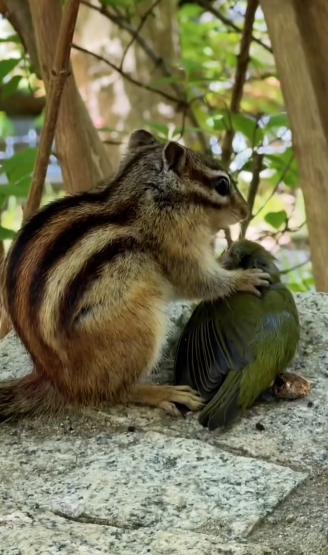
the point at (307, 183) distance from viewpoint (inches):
28.6
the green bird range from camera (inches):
23.0
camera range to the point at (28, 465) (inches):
21.4
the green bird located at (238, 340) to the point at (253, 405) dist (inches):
1.2
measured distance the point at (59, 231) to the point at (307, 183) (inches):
7.9
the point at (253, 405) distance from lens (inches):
22.9
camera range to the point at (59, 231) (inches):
22.9
